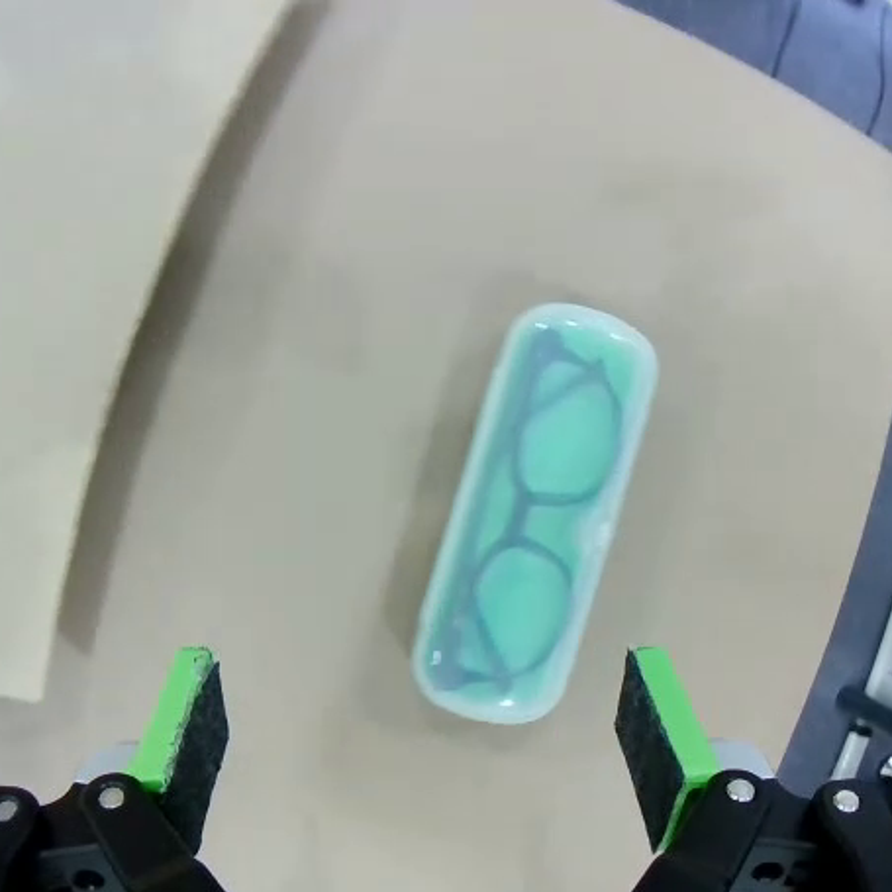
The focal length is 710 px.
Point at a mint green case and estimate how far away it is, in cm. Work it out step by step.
Location: (565, 406)
Endpoints: (473, 718), (595, 311)
Span in pixels = √((595 − 473)² + (718 − 311)²) = 425 px
Physical span ≈ 16.3 cm
Depth = focal length × physical span / span in pixels = 710 × 16.3 / 425 = 27.2 cm
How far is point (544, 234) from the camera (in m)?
0.284
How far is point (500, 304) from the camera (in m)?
0.283
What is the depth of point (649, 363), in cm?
26.8
